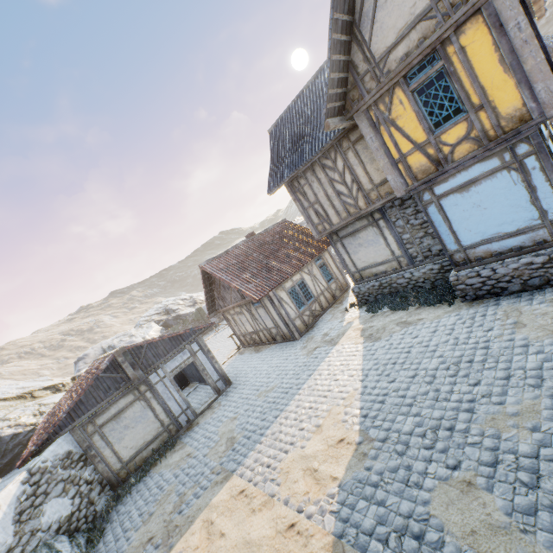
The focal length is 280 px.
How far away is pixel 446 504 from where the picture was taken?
430 centimetres

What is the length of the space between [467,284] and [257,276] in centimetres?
927

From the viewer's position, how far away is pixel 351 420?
23.1 ft

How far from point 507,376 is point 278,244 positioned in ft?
43.3

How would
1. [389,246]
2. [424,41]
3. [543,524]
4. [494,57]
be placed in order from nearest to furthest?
[543,524]
[494,57]
[424,41]
[389,246]

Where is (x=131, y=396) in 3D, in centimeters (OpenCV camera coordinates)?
(-591, 489, 1130)

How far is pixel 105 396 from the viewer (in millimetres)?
10797

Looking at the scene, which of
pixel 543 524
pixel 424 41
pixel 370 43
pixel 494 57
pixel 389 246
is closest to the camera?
pixel 543 524

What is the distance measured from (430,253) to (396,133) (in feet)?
15.9

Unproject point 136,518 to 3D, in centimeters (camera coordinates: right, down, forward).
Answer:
(-421, 729, 834)

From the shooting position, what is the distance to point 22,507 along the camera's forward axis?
25.6 ft

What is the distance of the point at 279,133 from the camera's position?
13.6 m

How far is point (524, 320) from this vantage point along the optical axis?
6.86 metres

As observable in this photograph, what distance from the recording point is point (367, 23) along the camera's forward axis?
7496 mm

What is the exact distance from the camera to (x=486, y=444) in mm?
4746

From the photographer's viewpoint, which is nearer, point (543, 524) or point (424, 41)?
point (543, 524)

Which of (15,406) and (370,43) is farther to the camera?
(15,406)

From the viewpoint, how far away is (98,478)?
1000cm

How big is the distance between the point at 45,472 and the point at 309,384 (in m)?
8.82

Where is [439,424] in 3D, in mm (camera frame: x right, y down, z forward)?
(3286, 2990, 5578)

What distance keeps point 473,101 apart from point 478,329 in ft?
19.2

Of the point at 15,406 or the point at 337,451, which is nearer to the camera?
the point at 337,451

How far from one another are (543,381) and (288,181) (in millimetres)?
10757
